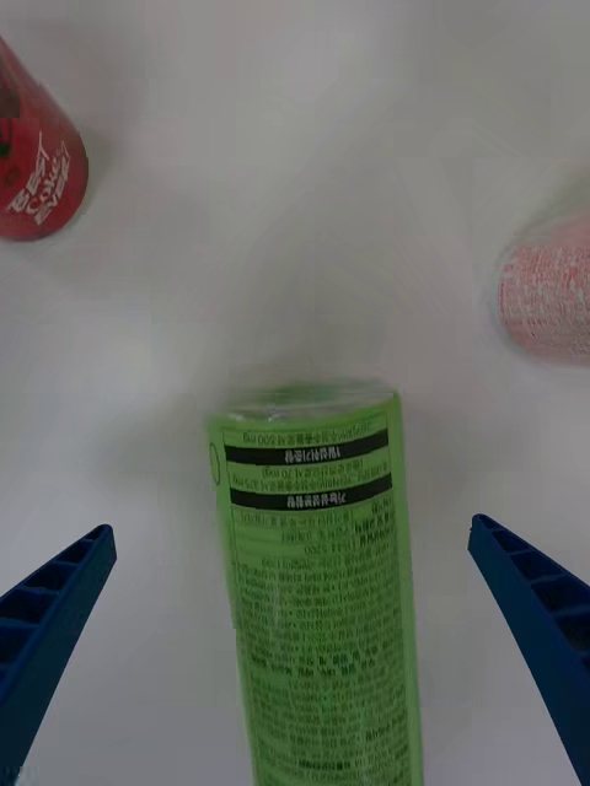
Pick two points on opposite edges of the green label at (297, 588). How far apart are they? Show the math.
Actual size ≈ 5.8 cm
Edge pixels: (229, 593), (411, 581)
Size in the image = √((411 - 229)² + (593 - 581)²) = 182 px
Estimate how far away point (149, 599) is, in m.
0.199
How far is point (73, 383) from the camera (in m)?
0.183
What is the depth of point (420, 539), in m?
0.205
